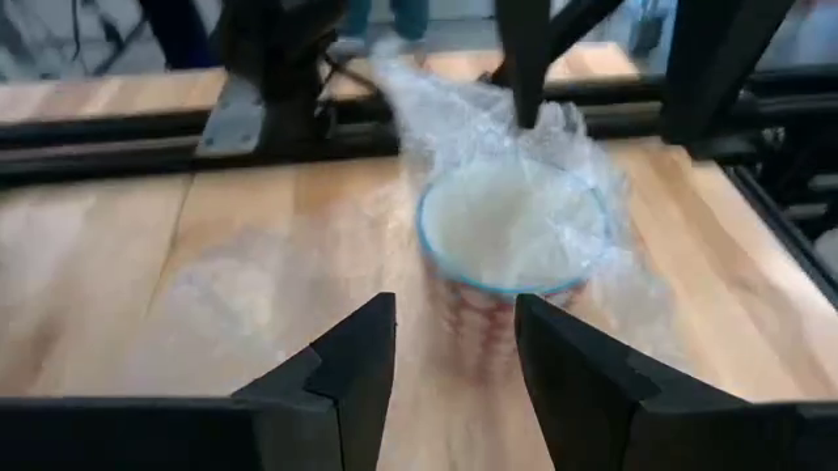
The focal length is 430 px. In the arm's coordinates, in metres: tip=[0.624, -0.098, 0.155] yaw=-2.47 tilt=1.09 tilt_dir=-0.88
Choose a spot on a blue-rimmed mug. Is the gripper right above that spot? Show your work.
Blue-rimmed mug: pixel (515, 237)
Spot straight below the gripper: below the image
Error right in the image ≈ 0.030 m
Error up in the image ≈ 0.071 m
Image right, in the arm's axes = (cos(yaw), sin(yaw)) = (cos(-2.47), sin(-2.47)) = (-0.783, -0.622)
Image up, in the arm's axes = (-sin(yaw), cos(yaw)) = (0.622, -0.783)
Move = error right * image right + error up * image up = 0.030 * (-0.783, -0.622) + 0.071 * (0.622, -0.783) = (0.021, -0.074) m
Target = tip + move = (0.624, -0.098) + (0.021, -0.074) = (0.645, -0.172) m
Distance to move = sqrt(0.021^2 + (-0.074)^2) = 0.077 m
Lined up (within 0.02 m)? 0.077 >= 0.02, so no
